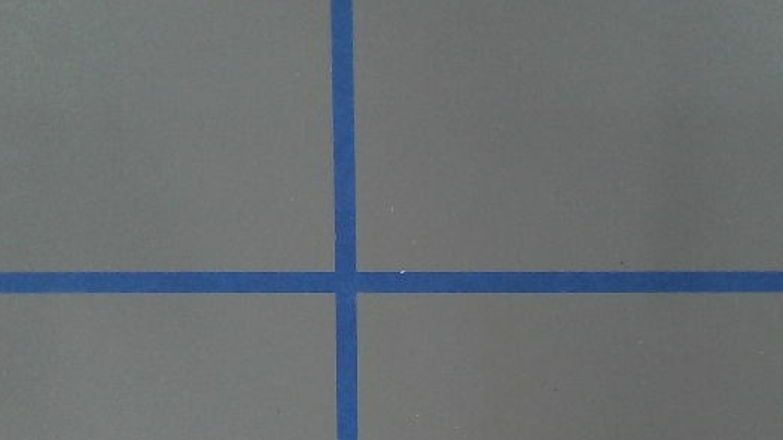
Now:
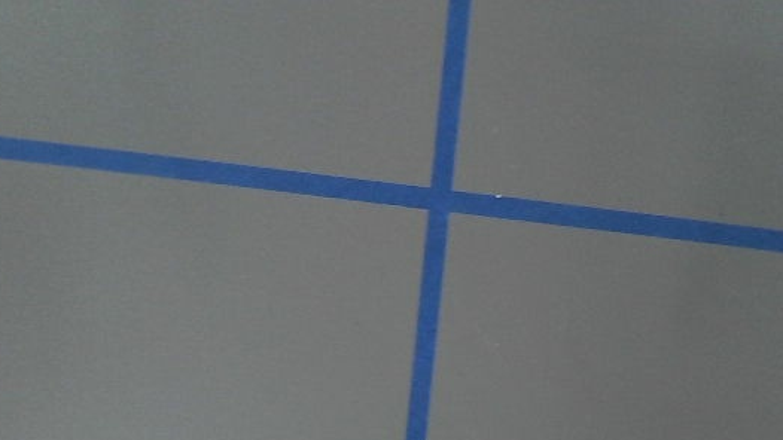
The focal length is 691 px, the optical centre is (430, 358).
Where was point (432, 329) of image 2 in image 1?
[354, 408]
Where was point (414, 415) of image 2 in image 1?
out of view
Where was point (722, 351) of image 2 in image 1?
[643, 396]
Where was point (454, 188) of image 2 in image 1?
[358, 269]
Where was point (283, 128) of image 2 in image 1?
[185, 231]
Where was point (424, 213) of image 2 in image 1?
[332, 296]
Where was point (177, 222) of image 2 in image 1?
[93, 333]
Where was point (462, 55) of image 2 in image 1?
[349, 142]
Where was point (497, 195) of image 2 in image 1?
[401, 271]
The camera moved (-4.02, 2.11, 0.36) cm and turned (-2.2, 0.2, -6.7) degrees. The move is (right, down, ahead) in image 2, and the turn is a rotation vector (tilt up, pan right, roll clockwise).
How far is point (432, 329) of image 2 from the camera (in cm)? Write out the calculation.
Same point in image 1: (354, 408)
Lens distortion: small
Corrected for the turn = (354, 408) rotated by (2.2, -0.2, 6.7) degrees = (348, 372)
Shift in x = 348 - 432 = -84 px
Pixels from centre = 348 - 430 = -82 px
Depth = (focal length * move right - pixels from centre * move ahead) / shift = (691 * (-4.02) - (-82) * 0.36) / (-84) = (-2777.82 - (-29.52)) / (-84) = -2748.3 / (-84) = 32.7 cm
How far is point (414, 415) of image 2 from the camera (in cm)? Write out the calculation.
Same point in image 1: out of view, so can't triangulate
Depth by eye ~ 33.3 cm
